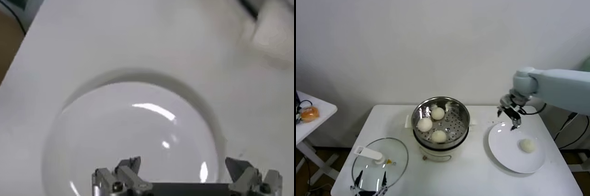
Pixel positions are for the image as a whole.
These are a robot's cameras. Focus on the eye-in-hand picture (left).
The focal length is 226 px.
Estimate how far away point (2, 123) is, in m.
0.393
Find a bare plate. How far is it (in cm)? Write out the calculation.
Position in the image: (130, 133)
Opposite edges: (42, 164), (204, 121)
Size in the image = √((204 − 42)² + (164 − 121)²) = 168 px
Actual size ≈ 30.7 cm
Distance from the camera = focal length × actual size / size in the image = 226 × 30.7 / 168 = 41.3 cm
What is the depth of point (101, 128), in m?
0.412
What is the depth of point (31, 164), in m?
0.406
